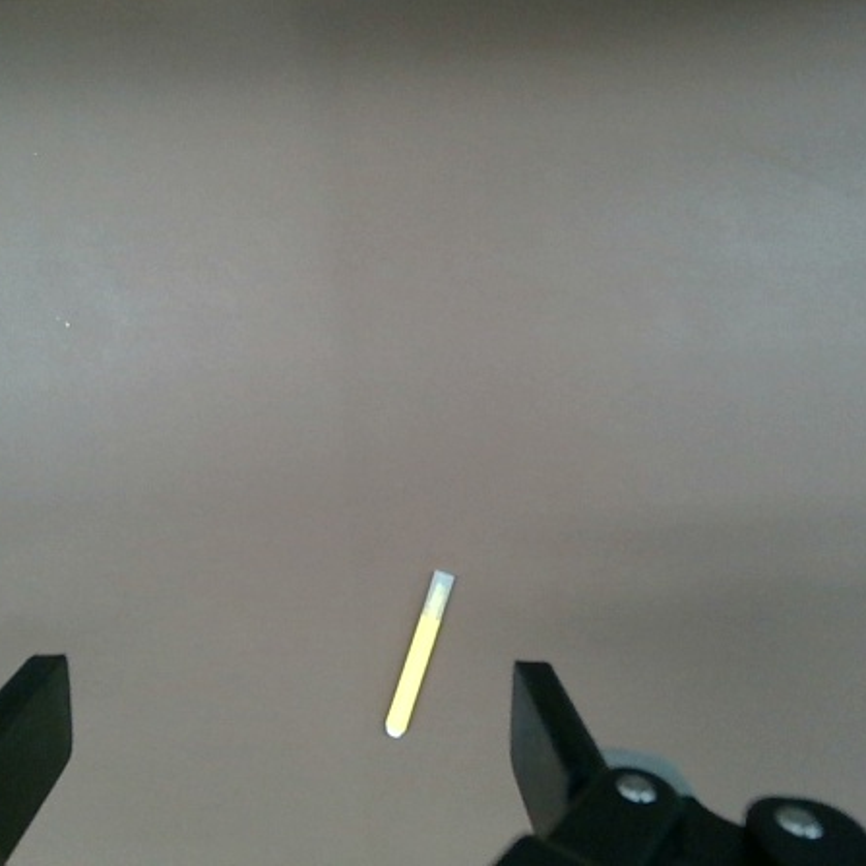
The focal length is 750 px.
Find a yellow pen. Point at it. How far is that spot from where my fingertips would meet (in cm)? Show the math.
Where the fingertips would meet: pixel (298, 677), depth ≈ 16.4 cm
Yellow pen: pixel (440, 589), depth ≈ 57.6 cm
Forward = object depth − fingertip depth = 57.6 − 16.4 = 41.2 cm
Right of the fingertips ≈ 8.2 cm
Down from the fingertips ≈ 8.3 cm
Total distance = √(forward² + right² + down²) = √(41.2² + 8.2² + 8.3²) = 42.8 cm
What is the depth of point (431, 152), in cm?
57.3
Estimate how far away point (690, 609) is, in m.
0.57
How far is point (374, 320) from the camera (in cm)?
57.7
